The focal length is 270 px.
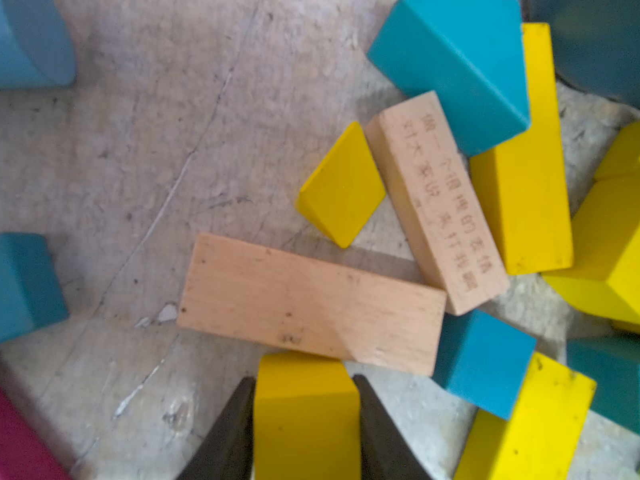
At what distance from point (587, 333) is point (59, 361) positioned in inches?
8.44

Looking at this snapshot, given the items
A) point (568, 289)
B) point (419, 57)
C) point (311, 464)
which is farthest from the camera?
point (568, 289)

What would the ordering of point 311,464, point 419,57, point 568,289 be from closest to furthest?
point 311,464, point 419,57, point 568,289

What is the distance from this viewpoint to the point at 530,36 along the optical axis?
109mm

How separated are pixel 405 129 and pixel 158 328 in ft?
0.365

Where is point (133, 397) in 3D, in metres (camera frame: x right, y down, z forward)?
(-0.067, 0.052, 0.092)

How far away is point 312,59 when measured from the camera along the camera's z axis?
4.22 inches

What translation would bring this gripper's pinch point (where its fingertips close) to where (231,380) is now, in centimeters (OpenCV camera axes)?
(-2.6, -0.1, 0.3)

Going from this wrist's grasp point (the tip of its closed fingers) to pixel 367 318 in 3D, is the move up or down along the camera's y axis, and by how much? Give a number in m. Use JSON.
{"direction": "up", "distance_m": 0.024}

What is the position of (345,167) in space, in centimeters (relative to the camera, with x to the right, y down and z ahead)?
(0.8, -2.2, 8.7)

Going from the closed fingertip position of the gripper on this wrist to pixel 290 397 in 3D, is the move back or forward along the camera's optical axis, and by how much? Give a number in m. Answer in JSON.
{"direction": "back", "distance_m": 0.022}

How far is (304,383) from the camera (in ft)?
0.266

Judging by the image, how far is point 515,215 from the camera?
107 mm

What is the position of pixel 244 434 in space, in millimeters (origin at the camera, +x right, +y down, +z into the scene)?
(-21, 50, 73)

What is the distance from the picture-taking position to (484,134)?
0.338 feet

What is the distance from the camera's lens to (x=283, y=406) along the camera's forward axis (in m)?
0.073

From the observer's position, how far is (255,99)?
0.336ft

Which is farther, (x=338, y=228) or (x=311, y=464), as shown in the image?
(x=338, y=228)

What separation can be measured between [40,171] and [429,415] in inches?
6.70

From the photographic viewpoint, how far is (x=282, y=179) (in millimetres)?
104

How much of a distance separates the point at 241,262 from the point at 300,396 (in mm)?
41

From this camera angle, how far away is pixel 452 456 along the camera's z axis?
11.6 centimetres

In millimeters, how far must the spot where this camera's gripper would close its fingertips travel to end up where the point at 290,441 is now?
23

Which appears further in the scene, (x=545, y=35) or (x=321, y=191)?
(x=545, y=35)

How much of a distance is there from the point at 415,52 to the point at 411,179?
0.041m

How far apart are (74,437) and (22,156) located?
93 mm

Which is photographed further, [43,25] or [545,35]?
[545,35]
